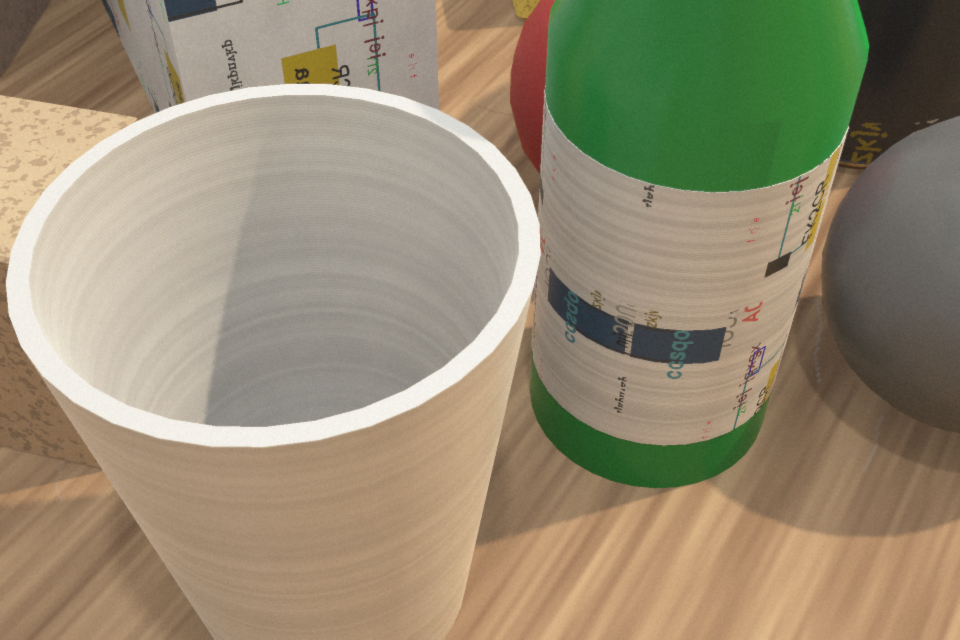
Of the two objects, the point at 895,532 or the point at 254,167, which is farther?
the point at 895,532

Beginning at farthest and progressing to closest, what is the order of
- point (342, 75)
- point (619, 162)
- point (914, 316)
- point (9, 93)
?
point (9, 93)
point (342, 75)
point (914, 316)
point (619, 162)

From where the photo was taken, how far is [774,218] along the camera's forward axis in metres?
0.19

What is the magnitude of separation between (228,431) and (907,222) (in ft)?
0.46

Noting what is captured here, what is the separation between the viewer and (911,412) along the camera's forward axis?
235mm

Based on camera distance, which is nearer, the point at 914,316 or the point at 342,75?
the point at 914,316

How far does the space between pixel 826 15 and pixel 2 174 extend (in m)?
0.15

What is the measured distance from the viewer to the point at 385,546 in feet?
0.55

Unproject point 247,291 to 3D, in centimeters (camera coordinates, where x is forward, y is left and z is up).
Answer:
(20.7, 4.2, 0.5)

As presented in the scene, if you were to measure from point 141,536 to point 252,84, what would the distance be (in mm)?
104

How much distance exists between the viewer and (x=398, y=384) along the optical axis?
0.22 metres

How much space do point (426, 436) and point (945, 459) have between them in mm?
146

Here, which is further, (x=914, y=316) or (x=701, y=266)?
(x=914, y=316)

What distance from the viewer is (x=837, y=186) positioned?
12.21 inches

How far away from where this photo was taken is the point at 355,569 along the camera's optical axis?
0.17 meters

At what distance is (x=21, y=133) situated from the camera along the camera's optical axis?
226 mm

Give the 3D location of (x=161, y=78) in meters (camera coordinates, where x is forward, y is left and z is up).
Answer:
(0.289, 0.080, 0.061)

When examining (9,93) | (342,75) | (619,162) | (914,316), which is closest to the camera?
(619,162)

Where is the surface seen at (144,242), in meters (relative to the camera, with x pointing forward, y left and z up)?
(0.187, 0.055, 0.013)

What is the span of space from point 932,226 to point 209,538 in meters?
0.14

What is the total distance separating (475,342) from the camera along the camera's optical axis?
149 mm

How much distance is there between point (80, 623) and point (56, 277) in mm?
85

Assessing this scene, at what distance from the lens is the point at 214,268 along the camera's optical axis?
0.20 meters
